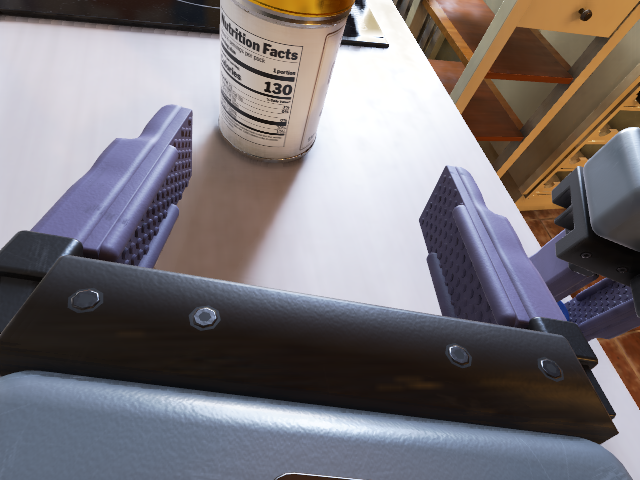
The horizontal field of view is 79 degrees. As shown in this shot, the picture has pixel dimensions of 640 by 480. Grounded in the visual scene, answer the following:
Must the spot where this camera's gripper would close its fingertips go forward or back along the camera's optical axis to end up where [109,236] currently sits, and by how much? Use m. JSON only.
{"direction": "back", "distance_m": 0.068}

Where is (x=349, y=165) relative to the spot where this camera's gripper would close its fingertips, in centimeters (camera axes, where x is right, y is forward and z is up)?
(2.5, 16.2, 3.3)

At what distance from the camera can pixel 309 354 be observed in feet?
0.20

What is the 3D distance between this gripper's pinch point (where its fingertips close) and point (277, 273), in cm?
10.8

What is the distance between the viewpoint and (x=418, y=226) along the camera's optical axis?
0.29 m

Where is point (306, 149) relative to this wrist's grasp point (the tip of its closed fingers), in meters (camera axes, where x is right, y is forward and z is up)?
(-0.009, 0.155, 0.044)

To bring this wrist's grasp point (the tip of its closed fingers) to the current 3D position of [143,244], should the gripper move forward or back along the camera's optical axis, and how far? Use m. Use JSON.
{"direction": "back", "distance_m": 0.043}

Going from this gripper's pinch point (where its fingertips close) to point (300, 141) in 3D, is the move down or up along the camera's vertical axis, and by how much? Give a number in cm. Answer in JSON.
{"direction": "up", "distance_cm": 4.6}

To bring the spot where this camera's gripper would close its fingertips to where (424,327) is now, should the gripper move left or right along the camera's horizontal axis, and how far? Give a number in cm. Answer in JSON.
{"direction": "right", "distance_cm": 2.0}

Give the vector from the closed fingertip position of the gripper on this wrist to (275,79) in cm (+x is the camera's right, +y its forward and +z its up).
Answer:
(-2.6, 8.7, 7.1)

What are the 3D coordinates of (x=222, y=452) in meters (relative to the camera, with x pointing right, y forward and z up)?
(-0.012, 0.047, -0.026)

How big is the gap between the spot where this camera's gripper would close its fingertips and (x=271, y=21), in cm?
11.0

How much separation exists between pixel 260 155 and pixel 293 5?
11.1cm

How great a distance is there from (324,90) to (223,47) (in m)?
0.07

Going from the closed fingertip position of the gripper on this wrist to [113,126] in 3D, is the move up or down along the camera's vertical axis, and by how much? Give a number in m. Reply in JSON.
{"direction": "up", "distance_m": 0.055}

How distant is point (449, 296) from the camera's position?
12.6 cm

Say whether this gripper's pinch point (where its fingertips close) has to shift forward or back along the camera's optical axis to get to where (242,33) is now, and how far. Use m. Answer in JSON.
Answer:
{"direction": "forward", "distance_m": 0.070}

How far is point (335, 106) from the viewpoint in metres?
0.35

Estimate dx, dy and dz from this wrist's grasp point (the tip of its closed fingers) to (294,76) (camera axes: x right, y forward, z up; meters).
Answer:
(-0.014, 0.087, 0.073)

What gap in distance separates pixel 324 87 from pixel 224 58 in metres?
0.07
